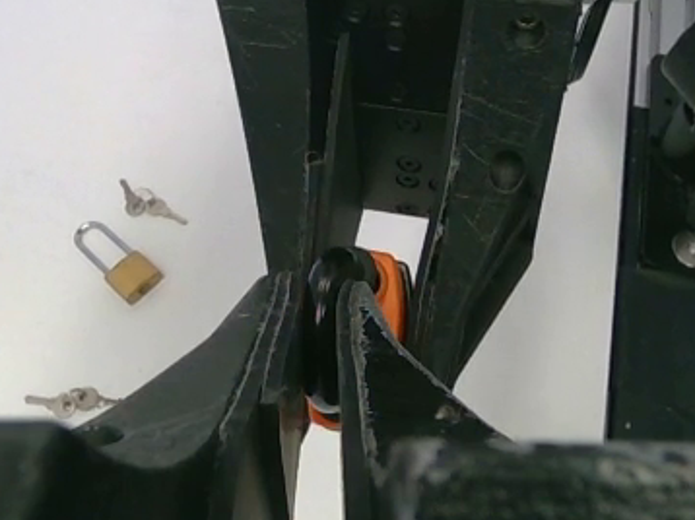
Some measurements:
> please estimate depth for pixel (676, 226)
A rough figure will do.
Around 56 centimetres
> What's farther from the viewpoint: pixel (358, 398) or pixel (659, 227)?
Pixel (659, 227)
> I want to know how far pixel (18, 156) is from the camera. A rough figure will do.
Around 58 centimetres
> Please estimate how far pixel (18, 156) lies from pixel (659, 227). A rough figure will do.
Around 48 centimetres
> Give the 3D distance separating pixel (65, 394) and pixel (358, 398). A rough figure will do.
Around 46 centimetres
